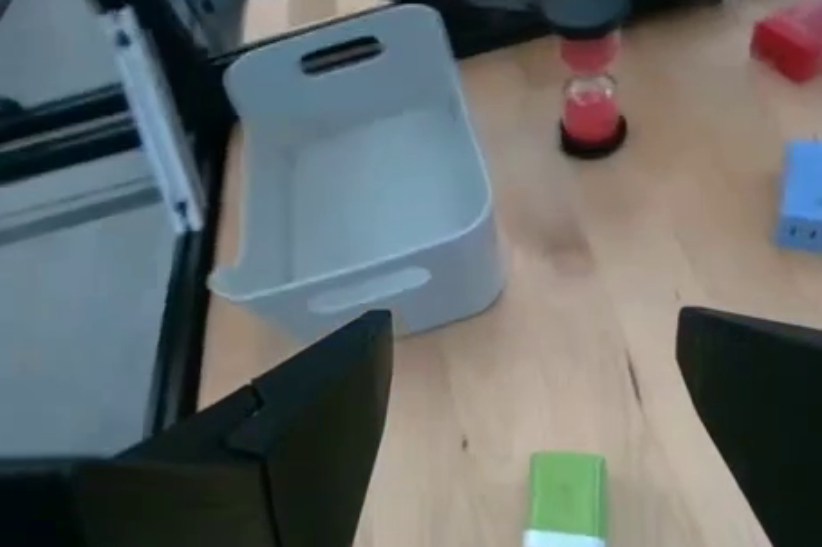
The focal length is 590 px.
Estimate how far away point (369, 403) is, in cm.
9.1
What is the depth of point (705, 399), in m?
0.097
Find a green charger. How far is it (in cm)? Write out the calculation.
Location: (564, 500)
Endpoints: (528, 507), (606, 507)
Size in pixels = 606 - 528 = 78 px
True size: about 3.0 cm
Distance = focal length * true size / size in pixels = 590 * 3.0 / 78 = 22.7 cm
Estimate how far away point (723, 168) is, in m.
0.353
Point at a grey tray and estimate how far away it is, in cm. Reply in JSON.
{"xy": [365, 168], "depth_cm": 40.2}
